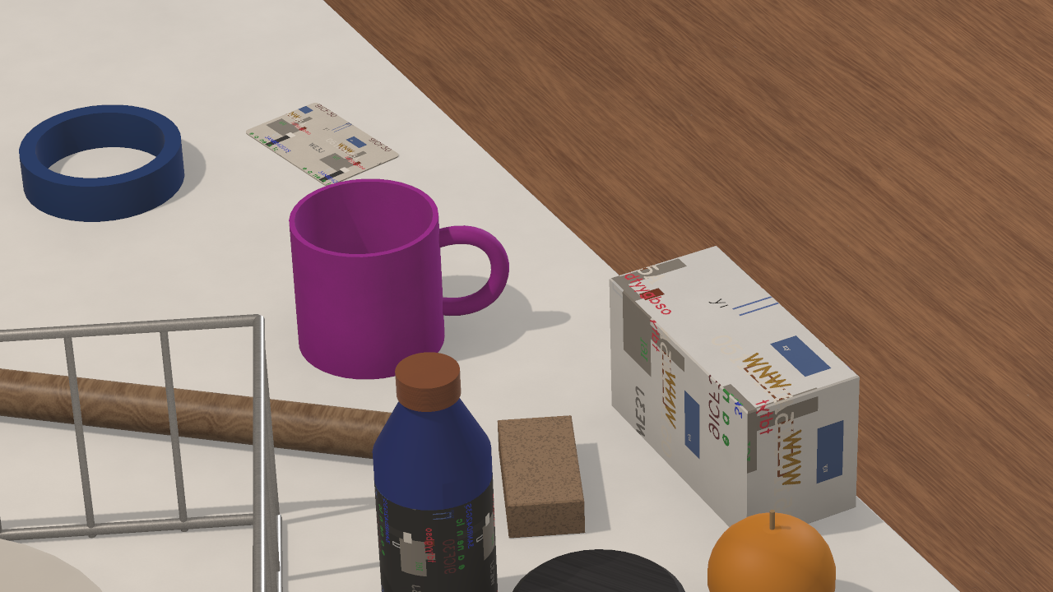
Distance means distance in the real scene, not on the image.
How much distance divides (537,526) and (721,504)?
9.3cm

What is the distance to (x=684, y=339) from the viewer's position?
1.70 m

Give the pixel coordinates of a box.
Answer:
[540,477]

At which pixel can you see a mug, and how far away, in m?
(378, 275), 1.787 m

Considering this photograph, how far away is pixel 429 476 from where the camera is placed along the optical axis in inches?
61.63

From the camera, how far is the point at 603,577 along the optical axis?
1.61 metres

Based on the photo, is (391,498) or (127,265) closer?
(391,498)

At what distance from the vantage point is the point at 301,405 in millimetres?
1759

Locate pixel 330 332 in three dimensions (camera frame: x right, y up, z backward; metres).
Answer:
(-0.105, -0.020, -1.812)

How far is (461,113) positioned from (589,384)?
1.64 metres

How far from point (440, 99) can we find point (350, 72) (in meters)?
1.35

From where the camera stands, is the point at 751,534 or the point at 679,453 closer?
the point at 751,534

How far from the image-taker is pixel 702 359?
168.4cm

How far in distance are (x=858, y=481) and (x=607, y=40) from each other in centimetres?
81.5

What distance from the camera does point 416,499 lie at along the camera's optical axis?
5.156 ft

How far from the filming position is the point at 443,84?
3.48 meters

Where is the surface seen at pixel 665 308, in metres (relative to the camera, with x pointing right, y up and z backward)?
(0.071, -0.006, -1.724)

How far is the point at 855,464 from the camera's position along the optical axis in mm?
1697

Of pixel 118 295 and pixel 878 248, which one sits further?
pixel 878 248
